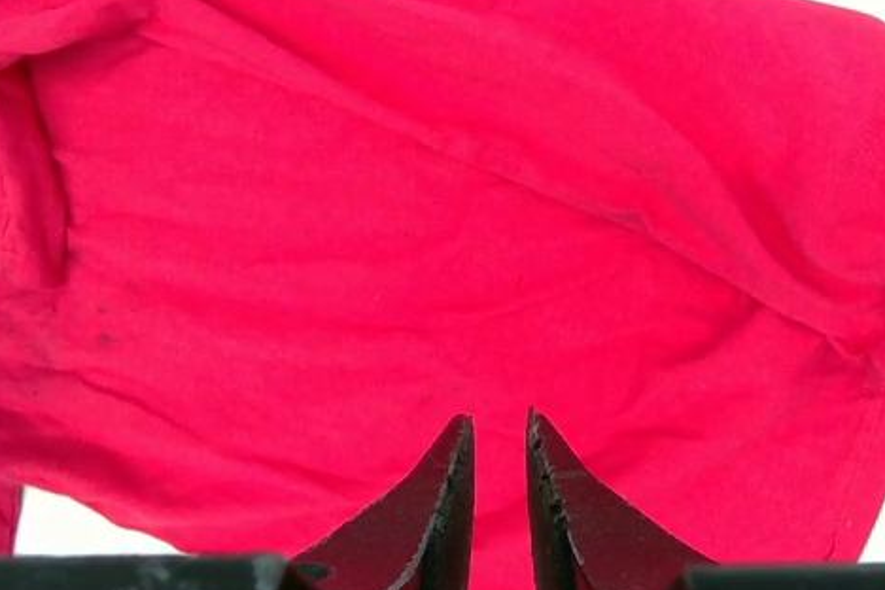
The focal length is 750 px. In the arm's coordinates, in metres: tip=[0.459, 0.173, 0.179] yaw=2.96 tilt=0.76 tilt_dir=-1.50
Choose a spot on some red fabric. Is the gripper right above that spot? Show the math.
Red fabric: pixel (273, 184)
Going straight down, the gripper lands at: (597, 312)
Error right in the picture ≈ -0.144 m
Error up in the picture ≈ 0.053 m
Picture right, in the arm's axes = (cos(yaw), sin(yaw)) = (cos(2.96), sin(2.96)) = (-0.984, 0.181)
Picture up, in the arm's axes = (-sin(yaw), cos(yaw)) = (-0.181, -0.984)
Move = error right · picture right + error up · picture up = -0.144 · (-0.984, 0.181) + 0.053 · (-0.181, -0.984) = (0.132, -0.078) m
New position = tip + move = (0.459, 0.173) + (0.132, -0.078) = (0.591, 0.095) m
Length of the move = √(0.132² + (-0.078)²) = 0.153 m
Lined up (within 0.02 m)? 0.153 ≥ 0.02, so no
